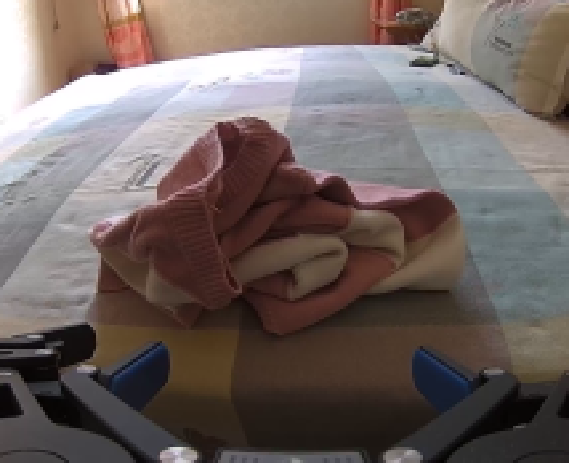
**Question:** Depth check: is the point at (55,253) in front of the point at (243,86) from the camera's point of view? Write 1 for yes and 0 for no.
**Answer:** 1

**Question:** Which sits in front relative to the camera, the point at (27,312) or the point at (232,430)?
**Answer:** The point at (232,430).

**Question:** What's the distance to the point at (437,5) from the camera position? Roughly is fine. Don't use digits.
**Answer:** Two hundred nineteen centimetres.

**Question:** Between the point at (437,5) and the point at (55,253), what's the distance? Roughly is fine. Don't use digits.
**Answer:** Two hundred seventy-six centimetres.

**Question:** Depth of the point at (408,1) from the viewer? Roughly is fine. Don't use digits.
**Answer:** Two hundred sixteen centimetres.

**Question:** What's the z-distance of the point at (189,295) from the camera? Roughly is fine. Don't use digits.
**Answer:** Twenty-seven centimetres.

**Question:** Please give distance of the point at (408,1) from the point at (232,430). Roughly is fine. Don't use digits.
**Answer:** Two hundred seventy centimetres.

